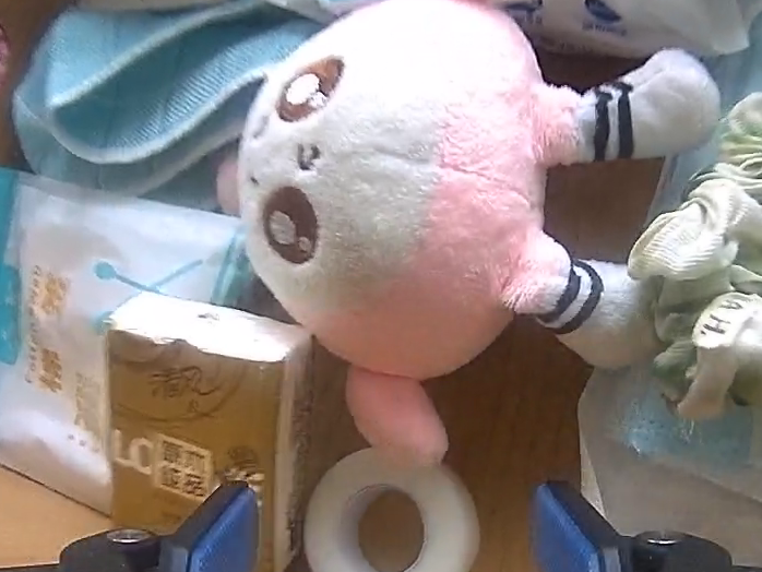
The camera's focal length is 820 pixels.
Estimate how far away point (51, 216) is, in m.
0.286
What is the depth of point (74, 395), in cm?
26.9
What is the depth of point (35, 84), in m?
0.292
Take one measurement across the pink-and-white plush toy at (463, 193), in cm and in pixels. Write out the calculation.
True size ≈ 11.6 cm
Endpoints: (286, 310), (680, 50)
Apparent size = sqrt((680 - 286)^2 + (310 - 50)^2) = 472 px
